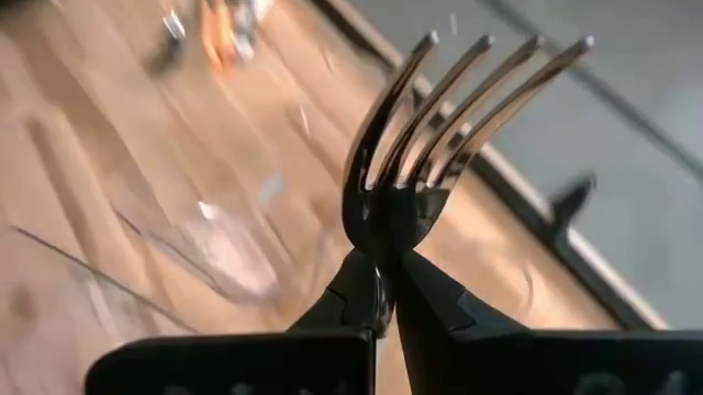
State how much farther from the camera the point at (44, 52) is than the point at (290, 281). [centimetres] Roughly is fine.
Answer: 10 cm behind.
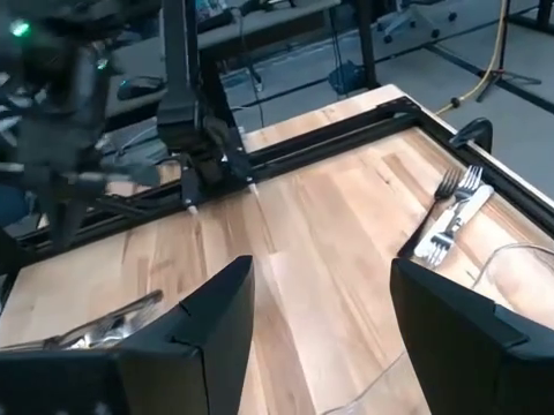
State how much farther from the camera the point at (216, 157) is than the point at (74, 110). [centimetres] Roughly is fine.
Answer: 28 cm behind.
